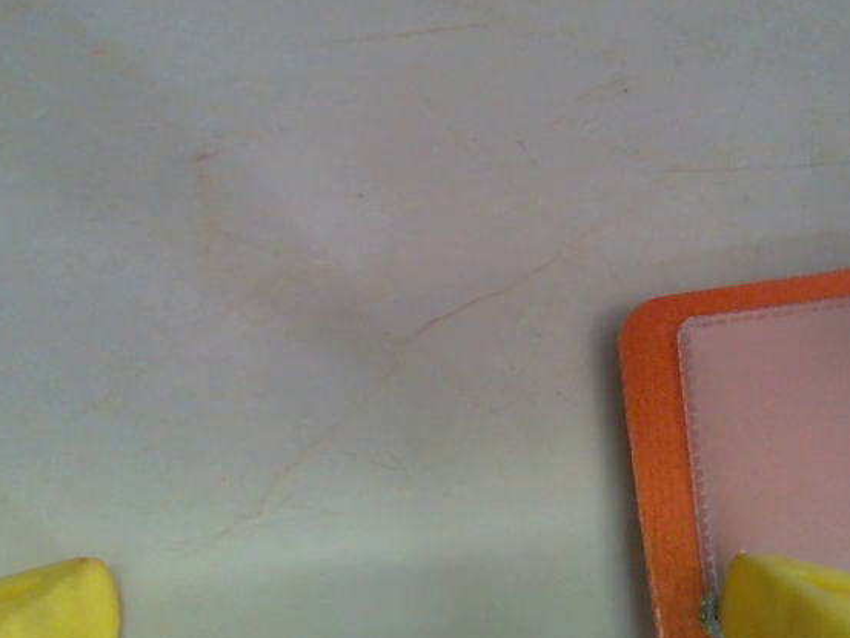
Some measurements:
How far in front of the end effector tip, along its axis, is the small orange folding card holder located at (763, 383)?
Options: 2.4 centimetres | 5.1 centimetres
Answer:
2.4 centimetres
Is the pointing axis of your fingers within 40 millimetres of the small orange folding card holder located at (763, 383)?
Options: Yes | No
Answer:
No
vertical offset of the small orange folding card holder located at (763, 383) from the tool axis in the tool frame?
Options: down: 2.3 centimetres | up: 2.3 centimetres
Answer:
up: 2.3 centimetres
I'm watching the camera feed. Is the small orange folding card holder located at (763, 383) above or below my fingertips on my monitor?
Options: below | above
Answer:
above
